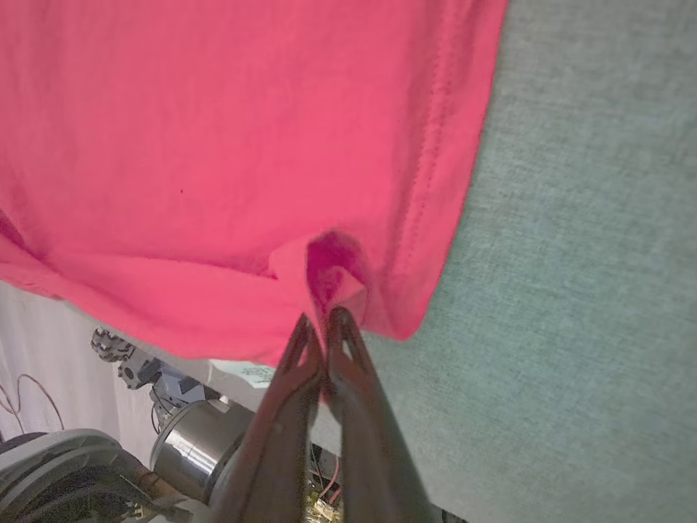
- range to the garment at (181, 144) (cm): 16.5
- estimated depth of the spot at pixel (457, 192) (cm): 13.0
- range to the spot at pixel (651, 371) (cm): 12.2
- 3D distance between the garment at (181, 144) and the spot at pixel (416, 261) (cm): 12.0
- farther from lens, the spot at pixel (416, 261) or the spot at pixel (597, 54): spot at pixel (416, 261)
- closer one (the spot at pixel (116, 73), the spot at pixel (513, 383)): spot at pixel (513, 383)
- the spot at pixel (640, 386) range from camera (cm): 12.5
